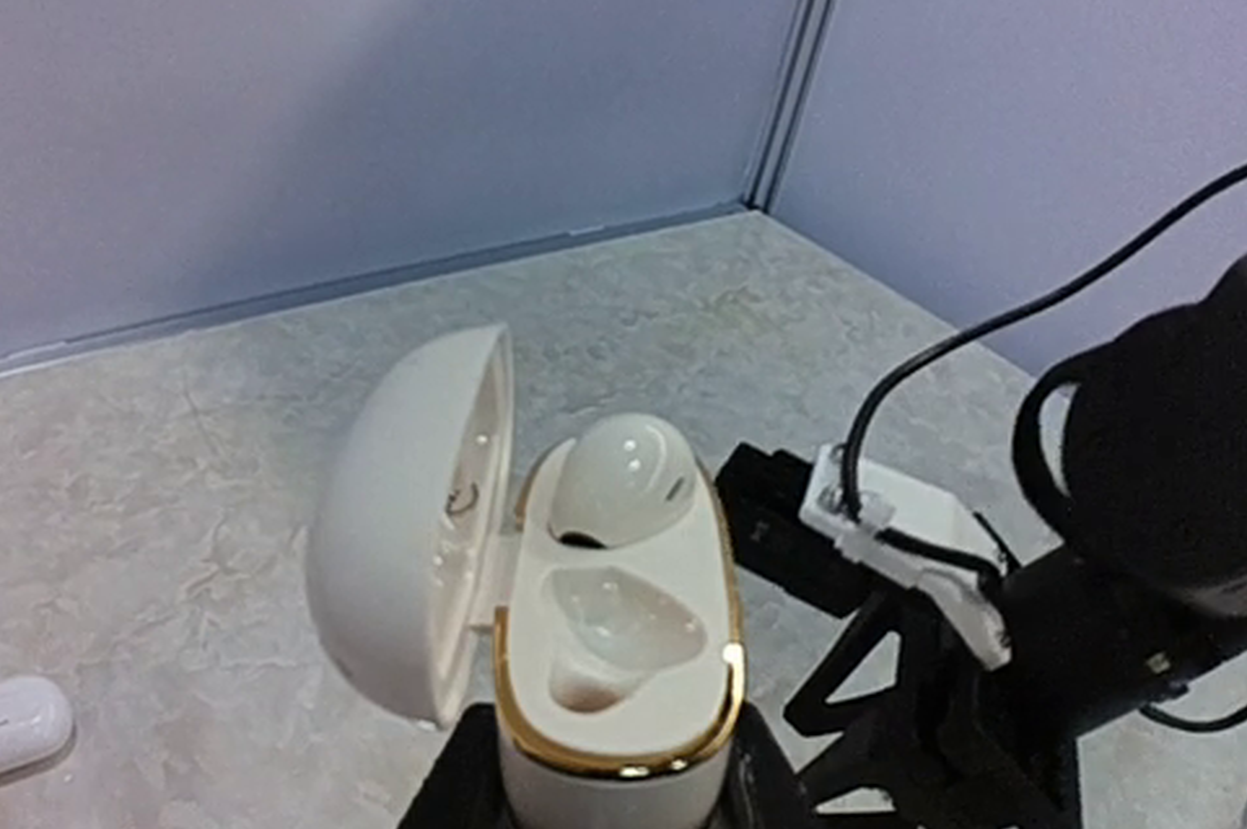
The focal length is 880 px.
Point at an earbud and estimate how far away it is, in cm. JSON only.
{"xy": [628, 470], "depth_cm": 9.0}
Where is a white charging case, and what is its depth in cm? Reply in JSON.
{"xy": [618, 643], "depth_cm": 7.6}
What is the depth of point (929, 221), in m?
0.920
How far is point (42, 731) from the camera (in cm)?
28.3
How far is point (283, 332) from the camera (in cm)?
59.9
